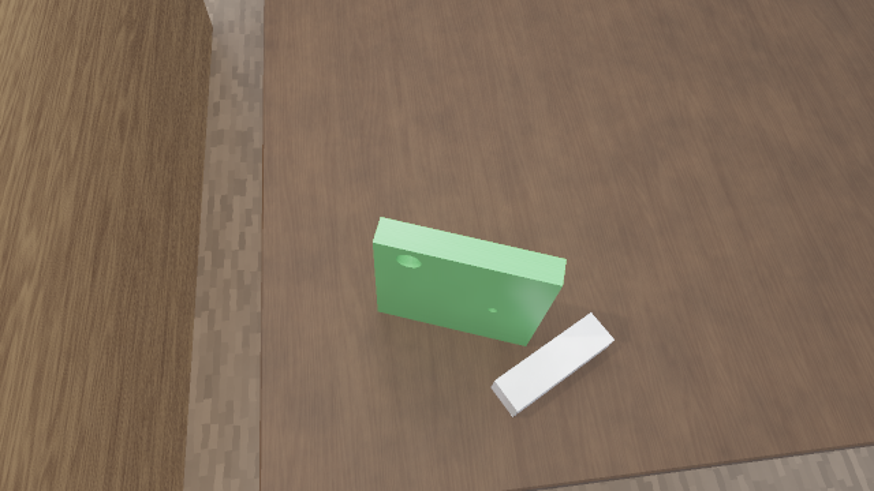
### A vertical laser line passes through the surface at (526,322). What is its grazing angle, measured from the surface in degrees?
0

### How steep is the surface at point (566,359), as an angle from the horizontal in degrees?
0

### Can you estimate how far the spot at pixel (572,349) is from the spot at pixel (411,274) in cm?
18

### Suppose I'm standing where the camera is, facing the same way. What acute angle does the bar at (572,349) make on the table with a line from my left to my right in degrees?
35

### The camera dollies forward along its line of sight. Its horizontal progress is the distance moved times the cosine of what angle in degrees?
62

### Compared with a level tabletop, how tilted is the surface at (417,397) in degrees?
0

